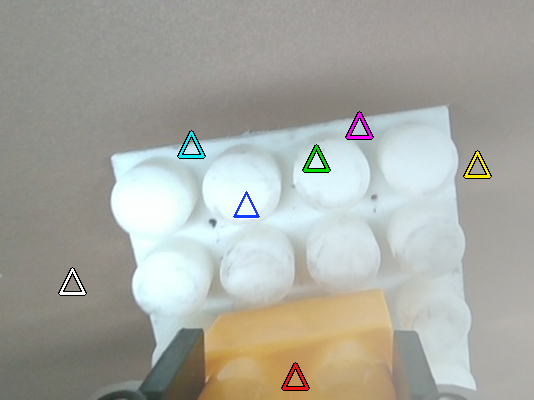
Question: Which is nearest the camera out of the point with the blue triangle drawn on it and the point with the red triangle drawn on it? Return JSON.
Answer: {"answer": "point with the red triangle drawn on it"}

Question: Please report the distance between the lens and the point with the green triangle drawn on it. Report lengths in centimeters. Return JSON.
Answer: {"answer_cm": 18.0}

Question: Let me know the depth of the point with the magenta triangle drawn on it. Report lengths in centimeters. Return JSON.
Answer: {"answer_cm": 19.0}

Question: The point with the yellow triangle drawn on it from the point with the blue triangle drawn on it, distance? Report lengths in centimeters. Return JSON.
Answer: {"answer_cm": 9.4}

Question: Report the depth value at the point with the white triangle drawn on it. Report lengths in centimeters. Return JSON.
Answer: {"answer_cm": 22.0}

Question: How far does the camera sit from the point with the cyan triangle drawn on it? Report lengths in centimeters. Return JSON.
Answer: {"answer_cm": 19.7}

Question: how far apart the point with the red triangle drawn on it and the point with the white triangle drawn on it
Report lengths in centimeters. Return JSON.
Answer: {"answer_cm": 10.9}

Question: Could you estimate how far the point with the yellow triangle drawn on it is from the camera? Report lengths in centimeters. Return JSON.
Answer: {"answer_cm": 19.8}

